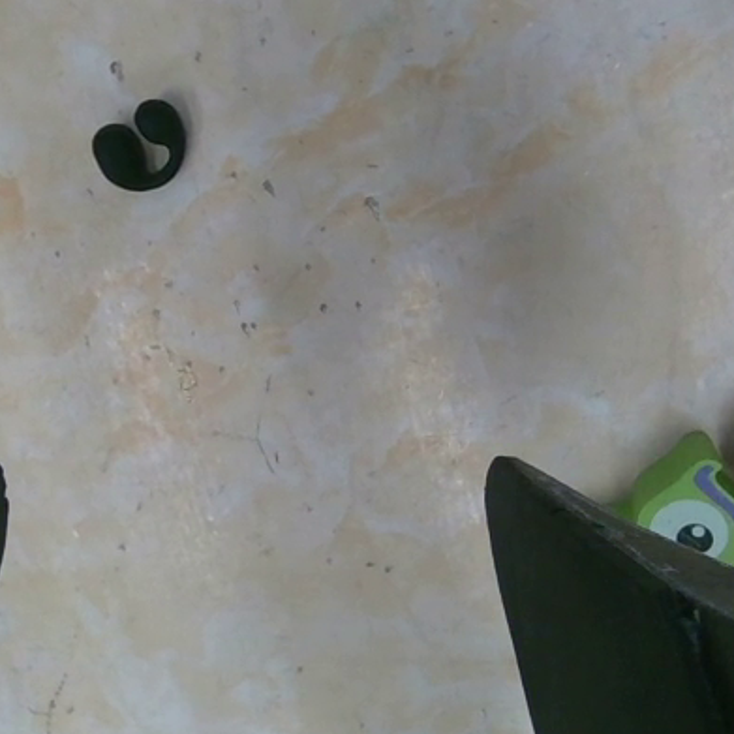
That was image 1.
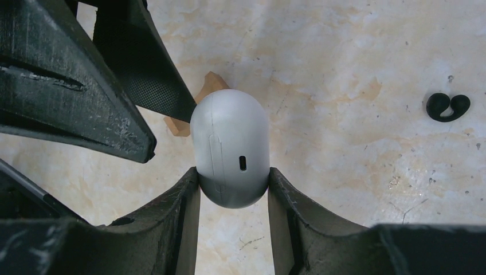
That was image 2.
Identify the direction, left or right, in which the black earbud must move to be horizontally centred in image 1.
right
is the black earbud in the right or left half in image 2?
right
